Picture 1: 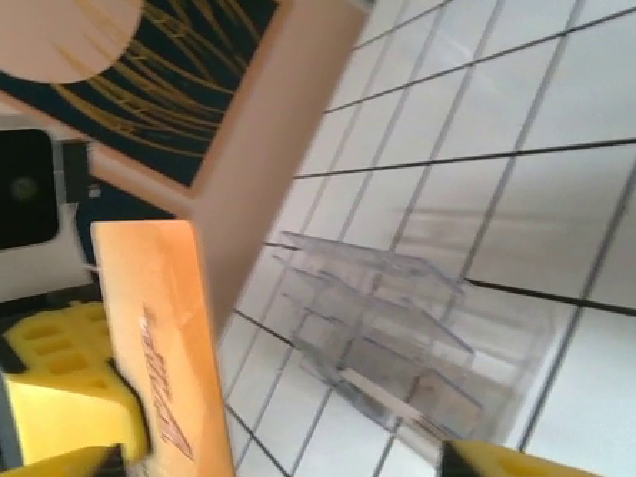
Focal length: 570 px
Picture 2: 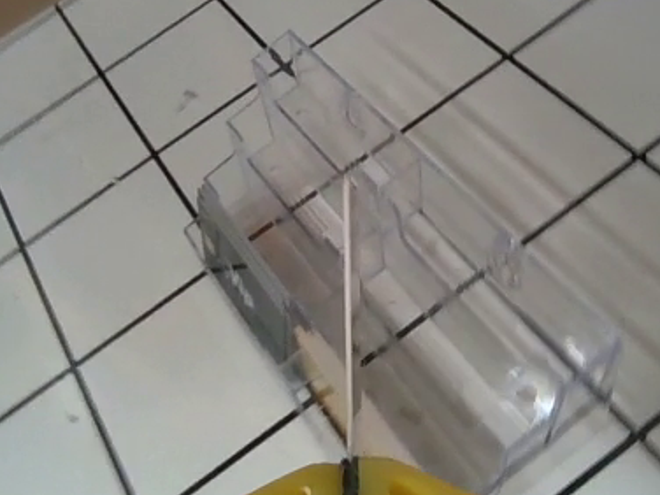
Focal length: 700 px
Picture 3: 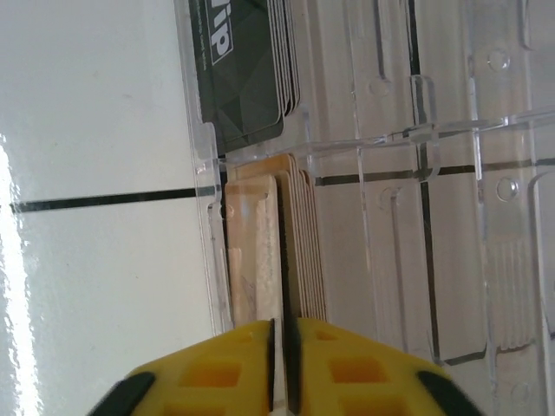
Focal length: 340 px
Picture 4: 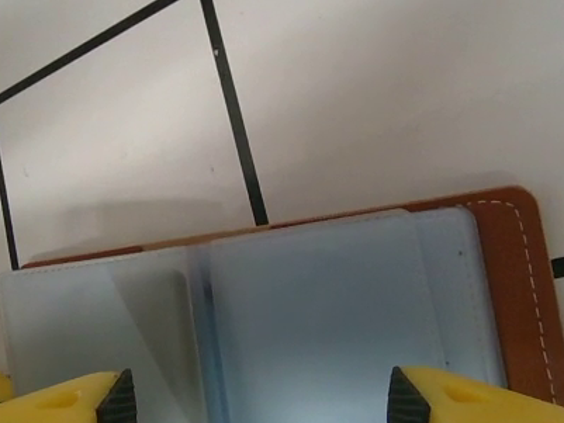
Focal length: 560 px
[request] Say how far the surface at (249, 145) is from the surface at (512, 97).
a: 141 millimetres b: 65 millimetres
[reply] b: 65 millimetres
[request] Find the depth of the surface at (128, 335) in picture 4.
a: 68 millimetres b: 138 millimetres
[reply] b: 138 millimetres
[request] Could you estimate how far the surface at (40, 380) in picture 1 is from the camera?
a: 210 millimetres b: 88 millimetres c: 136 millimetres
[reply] c: 136 millimetres
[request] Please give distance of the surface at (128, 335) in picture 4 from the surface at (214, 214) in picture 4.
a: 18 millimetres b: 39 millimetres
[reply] b: 39 millimetres
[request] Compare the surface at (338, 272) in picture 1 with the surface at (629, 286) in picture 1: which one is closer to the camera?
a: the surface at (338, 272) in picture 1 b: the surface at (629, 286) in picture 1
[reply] b: the surface at (629, 286) in picture 1
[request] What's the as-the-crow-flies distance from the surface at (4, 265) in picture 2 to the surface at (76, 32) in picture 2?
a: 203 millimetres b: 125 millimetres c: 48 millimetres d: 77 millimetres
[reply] a: 203 millimetres
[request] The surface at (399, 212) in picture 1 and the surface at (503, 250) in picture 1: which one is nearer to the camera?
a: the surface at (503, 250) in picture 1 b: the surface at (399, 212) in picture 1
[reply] a: the surface at (503, 250) in picture 1
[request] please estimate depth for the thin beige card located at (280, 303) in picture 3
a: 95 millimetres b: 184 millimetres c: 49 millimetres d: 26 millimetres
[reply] a: 95 millimetres
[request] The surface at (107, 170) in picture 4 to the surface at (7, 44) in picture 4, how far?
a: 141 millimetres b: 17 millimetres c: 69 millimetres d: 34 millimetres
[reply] c: 69 millimetres
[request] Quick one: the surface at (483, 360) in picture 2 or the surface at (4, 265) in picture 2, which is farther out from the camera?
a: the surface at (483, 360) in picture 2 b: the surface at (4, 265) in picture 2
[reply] b: the surface at (4, 265) in picture 2
